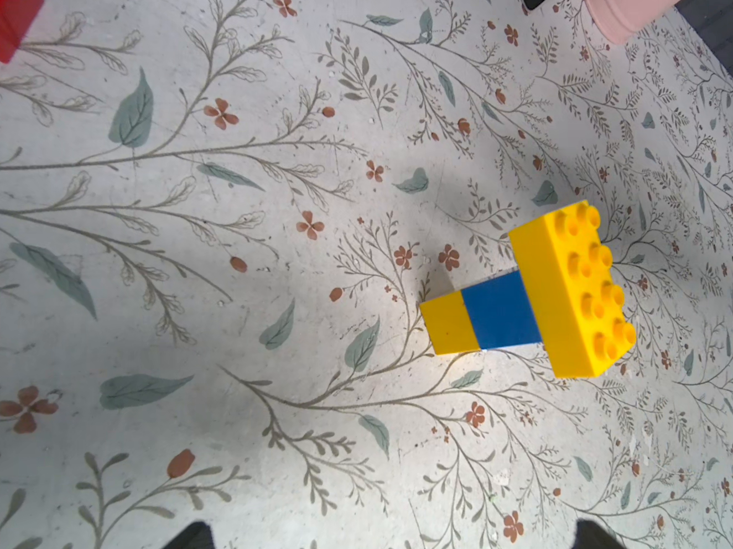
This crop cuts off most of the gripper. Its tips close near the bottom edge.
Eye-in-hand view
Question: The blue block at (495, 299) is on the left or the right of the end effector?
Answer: The blue block at (495, 299)? right.

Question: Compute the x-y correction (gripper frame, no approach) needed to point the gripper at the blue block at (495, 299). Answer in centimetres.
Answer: Go 5.0 centimetres right and 2.1 centimetres up.

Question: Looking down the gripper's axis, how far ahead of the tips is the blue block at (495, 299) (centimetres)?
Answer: Still 9.8 centimetres.

